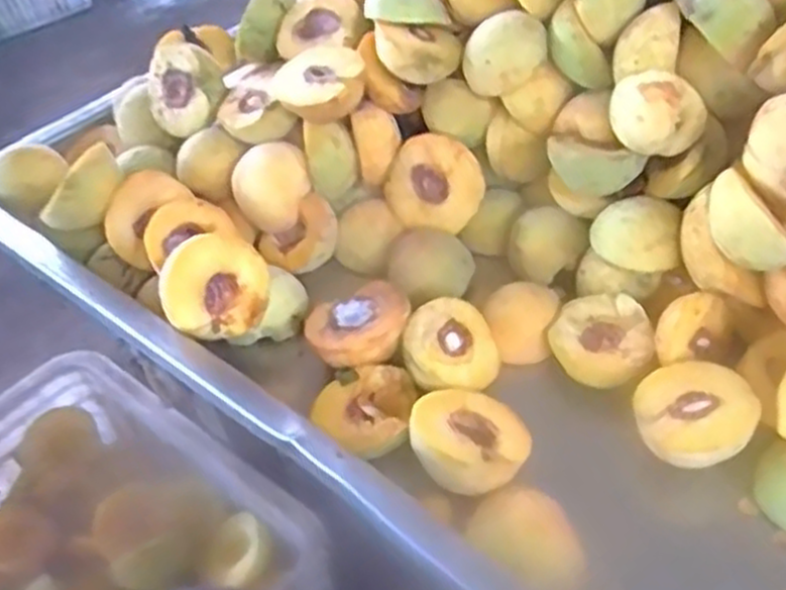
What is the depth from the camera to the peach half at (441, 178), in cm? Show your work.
Edges: (384, 186), (486, 186)
Physical span parallel to the image plane ≈ 8.0 cm
Apparent span = 486 - 384 = 102 px
Focal length ≈ 810 px
Distance = focal length · physical span / apparent span = 810 · 8.0 / 102 = 63.5 cm
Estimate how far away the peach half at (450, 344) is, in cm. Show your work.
Edges: (400, 348), (497, 348)
Physical span parallel to the image plane ≈ 6.5 cm
Apparent span = 497 - 400 = 97 px
Distance = focal length · physical span / apparent span = 810 · 6.5 / 97 = 54.3 cm
